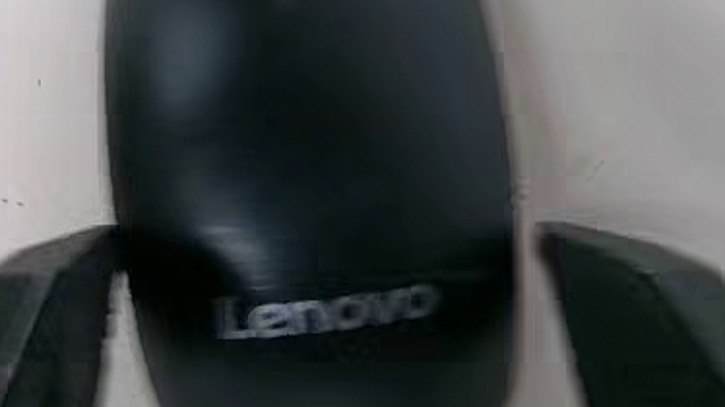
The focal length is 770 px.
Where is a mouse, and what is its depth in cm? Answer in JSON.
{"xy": [305, 115], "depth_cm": 9.9}
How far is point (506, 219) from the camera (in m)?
0.100
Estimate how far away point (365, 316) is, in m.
0.091
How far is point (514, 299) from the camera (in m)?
0.100
